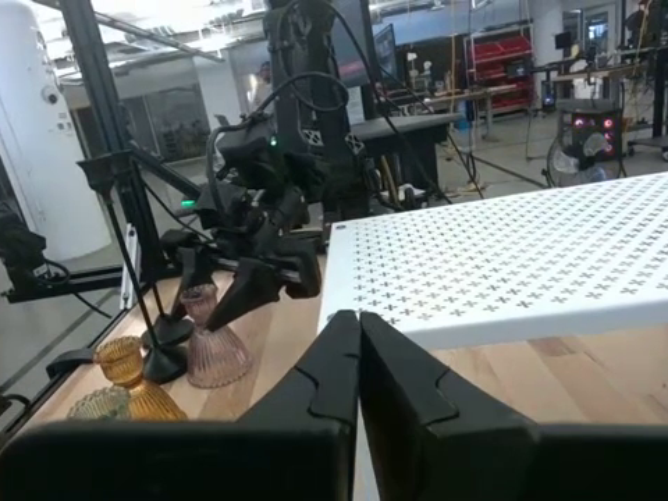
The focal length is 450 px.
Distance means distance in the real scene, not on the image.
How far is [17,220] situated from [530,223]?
2.780ft

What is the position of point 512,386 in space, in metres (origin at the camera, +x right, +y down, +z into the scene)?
(0.151, 0.115, 0.385)

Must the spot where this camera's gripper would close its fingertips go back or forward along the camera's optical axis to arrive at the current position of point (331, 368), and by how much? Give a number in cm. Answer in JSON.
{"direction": "back", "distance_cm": 3.6}

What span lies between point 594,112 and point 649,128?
122.5 centimetres

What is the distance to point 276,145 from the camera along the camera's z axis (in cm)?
49.4

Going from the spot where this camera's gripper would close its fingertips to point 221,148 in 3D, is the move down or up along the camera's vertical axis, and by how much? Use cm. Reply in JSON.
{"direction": "up", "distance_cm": 12.3}

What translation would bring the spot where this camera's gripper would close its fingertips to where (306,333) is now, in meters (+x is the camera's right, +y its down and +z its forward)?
(-0.038, 0.077, 0.417)

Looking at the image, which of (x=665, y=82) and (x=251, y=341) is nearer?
(x=251, y=341)

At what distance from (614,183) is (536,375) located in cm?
18.0

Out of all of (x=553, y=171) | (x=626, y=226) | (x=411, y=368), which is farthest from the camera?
(x=553, y=171)

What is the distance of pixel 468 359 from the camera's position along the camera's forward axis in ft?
1.397

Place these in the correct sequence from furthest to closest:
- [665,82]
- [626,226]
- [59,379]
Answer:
[665,82] > [59,379] > [626,226]

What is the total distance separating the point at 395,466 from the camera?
71mm

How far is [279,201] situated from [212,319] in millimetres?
140

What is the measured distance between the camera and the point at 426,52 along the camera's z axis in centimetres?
443.7

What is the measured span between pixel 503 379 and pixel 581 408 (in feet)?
0.205

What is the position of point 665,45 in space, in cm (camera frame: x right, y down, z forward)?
(280.3, -173.6, 391.0)

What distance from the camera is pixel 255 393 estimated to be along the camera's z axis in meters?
0.431

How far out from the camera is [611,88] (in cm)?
422.0

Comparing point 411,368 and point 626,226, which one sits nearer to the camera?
point 411,368

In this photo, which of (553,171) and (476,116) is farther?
(476,116)

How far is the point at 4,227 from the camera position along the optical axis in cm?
76.6

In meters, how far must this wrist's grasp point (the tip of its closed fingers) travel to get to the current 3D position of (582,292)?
0.168

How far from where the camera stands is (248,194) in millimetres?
464

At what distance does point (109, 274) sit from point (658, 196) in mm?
814

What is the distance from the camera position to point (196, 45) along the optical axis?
4.178 metres

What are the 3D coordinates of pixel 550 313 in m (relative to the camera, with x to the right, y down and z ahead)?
(0.102, 0.030, 0.216)
